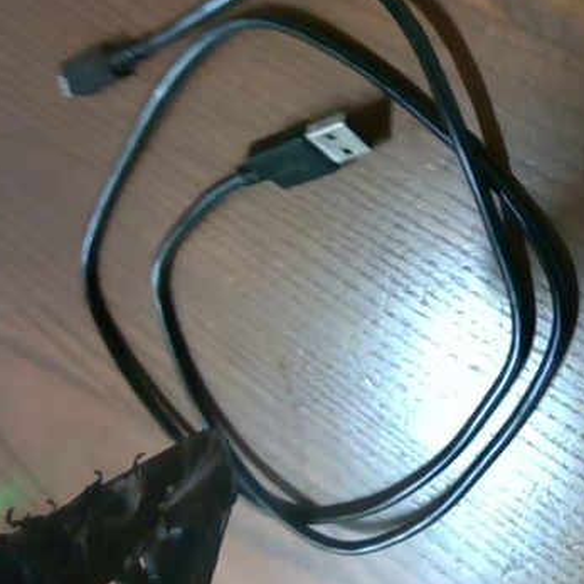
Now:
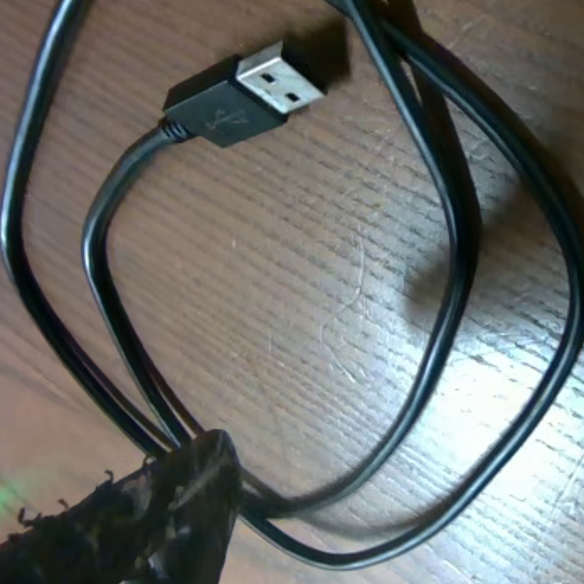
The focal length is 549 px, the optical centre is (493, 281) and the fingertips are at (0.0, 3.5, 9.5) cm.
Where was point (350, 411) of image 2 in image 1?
[365, 411]
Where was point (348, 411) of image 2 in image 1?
[363, 411]
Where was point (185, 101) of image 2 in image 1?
[264, 153]
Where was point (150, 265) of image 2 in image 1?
[206, 280]
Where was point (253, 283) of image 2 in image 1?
[293, 299]
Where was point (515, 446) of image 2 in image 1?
[503, 444]
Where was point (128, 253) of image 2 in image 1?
[189, 269]
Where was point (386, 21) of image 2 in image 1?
[432, 111]
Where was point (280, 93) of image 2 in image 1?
[338, 149]
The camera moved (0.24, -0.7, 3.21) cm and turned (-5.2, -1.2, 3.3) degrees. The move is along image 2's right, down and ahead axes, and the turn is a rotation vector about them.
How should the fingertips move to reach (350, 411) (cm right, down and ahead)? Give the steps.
Match in image 1: (365, 411)
Lens distortion: small
Corrected for the turn = (365, 411) rotated by (5.2, 1.2, -3.3) degrees = (385, 366)
Shift in y = 366 - 411 = -45 px
Pixels from centre = 366 - 281 = 85 px
Depth = (focal length × move down - pixels from centre × move ahead) / shift = (549 × (-0.7) - 85 × 3.21) / (-45) = (-384.3 - 272.85) / (-45) = -657.15 / (-45) = 14.6 cm
Right of the camera = (x - centre x) × depth / focal length = (350 - 493) × 14.6 / 549 = -3.8 cm
Down from the camera = (y - centre y) × depth / focal length = (411 - 281) × 14.6 / 549 = 3.5 cm
Offset = (right, down, depth) - fingertips = (-3.8, 3.5, 14.6) - (0.0, 3.5, 9.5) = (-3.8, 0.0, 5.1) cm
Is that point where the fingertips would close? no
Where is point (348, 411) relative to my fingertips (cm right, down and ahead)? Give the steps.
Match in image 1: (363, 411)
Lens distortion: small
Corrected for the turn = (363, 411) rotated by (5.2, 1.2, -3.3) degrees = (383, 366)
Shift in y = 366 - 411 = -45 px
Pixels from centre = 366 - 281 = 85 px
Depth = (focal length × move down - pixels from centre × move ahead) / shift = (549 × (-0.7) - 85 × 3.21) / (-45) = (-384.3 - 272.85) / (-45) = -657.15 / (-45) = 14.6 cm
Right of the camera = (x - centre x) × depth / focal length = (348 - 493) × 14.6 / 549 = -3.9 cm
Down from the camera = (y - centre y) × depth / focal length = (411 - 281) × 14.6 / 549 = 3.5 cm
Offset = (right, down, depth) - fingertips = (-3.9, 3.5, 14.6) - (0.0, 3.5, 9.5) = (-3.9, 0.0, 5.1) cm
Is that point where the fingertips would close? no
